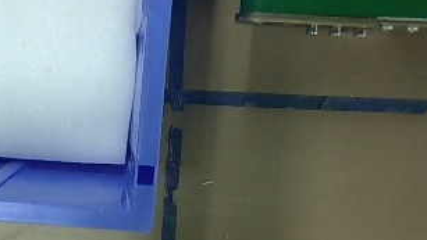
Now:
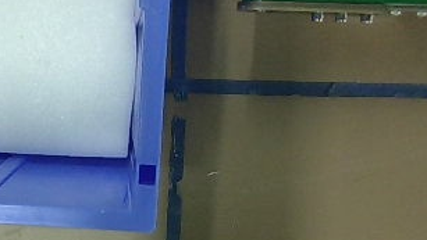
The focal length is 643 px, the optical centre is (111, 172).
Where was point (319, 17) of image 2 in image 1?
[313, 30]
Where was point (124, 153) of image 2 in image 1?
[122, 159]
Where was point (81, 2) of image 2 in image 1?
[83, 11]
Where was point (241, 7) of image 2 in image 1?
[238, 19]
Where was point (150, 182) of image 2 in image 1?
[149, 182]
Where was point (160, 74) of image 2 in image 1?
[161, 77]
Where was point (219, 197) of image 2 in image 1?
[214, 207]
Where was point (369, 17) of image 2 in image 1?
[362, 31]
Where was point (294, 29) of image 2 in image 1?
[289, 44]
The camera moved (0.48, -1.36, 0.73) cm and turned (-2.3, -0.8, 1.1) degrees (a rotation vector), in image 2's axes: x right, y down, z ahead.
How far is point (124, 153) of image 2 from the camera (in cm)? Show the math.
Match in image 1: (122, 159)
Lens distortion: small
With the camera's turn undone = (122, 159) rotated by (2.3, 0.8, -1.1) degrees = (131, 133)
Shift in y = 133 − 153 = -20 px
Pixels from centre = 133 − 172 = -39 px
Depth = (focal length × move down − pixels from centre × move ahead) ÷ shift = (643 × (-1.36) − (-39) × 0.73) ÷ (-20) = (-874.48 − (-28.47)) ÷ (-20) = -846.01 ÷ (-20) = 42.3 cm
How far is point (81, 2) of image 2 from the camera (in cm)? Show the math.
Match in image 1: (83, 11)
Lens distortion: small
With the camera's turn undone = (83, 11) rotated by (2.3, 0.8, -1.1) degrees = (88, -16)
Shift in y = -16 − 2 = -18 px
Pixels from centre = -16 − 172 = -188 px
Depth = (focal length × move down − pixels from centre × move ahead) ÷ shift = (643 × (-1.36) − (-188) × 0.73) ÷ (-18) = (-874.48 − (-137.24)) ÷ (-18) = -737.24 ÷ (-18) = 41.0 cm
